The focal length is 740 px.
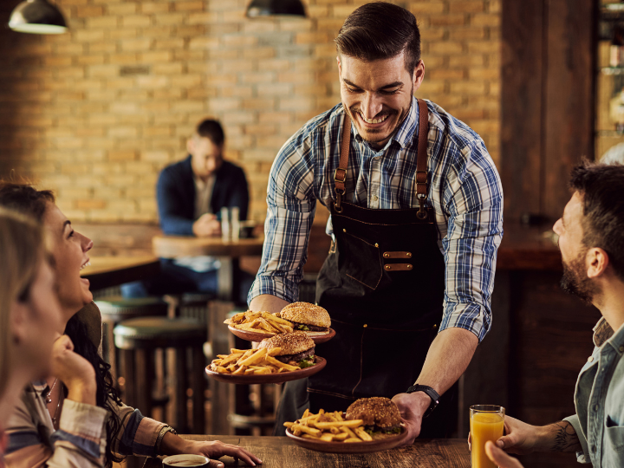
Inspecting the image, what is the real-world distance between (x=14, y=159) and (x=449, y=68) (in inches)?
158

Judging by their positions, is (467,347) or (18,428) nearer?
(18,428)

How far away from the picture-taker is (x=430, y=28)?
5.86 m

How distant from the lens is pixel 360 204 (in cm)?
214

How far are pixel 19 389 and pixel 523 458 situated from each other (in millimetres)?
2747

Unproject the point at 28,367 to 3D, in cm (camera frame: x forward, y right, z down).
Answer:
(97, -37, 17)

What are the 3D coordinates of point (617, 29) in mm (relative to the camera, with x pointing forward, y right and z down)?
(4368, 1802, -1209)

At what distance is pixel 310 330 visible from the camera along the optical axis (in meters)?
1.79

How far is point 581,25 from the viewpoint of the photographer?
443cm

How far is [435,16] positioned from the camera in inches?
230

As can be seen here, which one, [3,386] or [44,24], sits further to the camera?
[44,24]

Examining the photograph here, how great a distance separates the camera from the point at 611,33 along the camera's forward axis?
14.4 feet

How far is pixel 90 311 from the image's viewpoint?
1895 millimetres

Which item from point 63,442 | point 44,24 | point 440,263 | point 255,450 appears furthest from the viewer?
point 44,24

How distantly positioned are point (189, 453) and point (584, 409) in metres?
0.87

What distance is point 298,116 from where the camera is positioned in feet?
20.2

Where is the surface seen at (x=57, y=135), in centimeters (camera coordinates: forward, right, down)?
(674, -230, -89)

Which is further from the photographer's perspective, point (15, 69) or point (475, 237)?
point (15, 69)

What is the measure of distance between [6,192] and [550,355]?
2468 mm

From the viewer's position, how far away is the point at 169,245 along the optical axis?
4151 millimetres

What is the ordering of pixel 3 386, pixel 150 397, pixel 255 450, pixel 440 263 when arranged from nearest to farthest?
pixel 3 386
pixel 255 450
pixel 440 263
pixel 150 397

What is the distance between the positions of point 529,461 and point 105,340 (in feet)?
6.67

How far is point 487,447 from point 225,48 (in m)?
5.46
